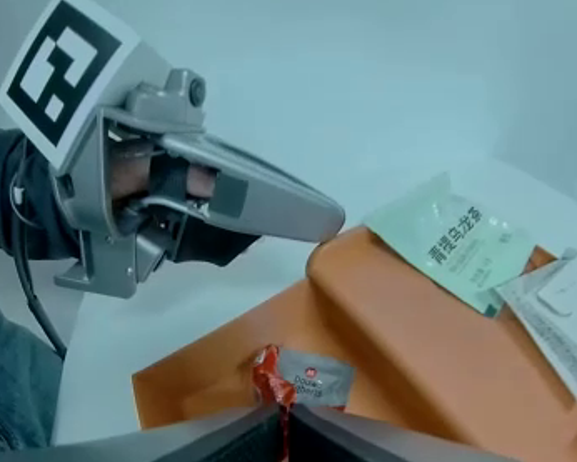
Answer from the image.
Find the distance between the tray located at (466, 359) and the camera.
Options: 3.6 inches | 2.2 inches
3.6 inches
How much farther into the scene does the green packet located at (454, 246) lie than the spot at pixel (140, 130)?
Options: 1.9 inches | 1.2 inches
1.9 inches
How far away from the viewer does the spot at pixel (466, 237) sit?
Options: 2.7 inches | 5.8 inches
5.8 inches
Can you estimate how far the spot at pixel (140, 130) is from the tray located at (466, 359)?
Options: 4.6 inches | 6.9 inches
6.9 inches
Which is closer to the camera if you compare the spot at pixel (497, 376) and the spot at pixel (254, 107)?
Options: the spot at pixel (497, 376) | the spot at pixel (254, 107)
the spot at pixel (497, 376)
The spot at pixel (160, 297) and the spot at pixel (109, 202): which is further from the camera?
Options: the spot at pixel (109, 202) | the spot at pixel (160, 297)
the spot at pixel (160, 297)
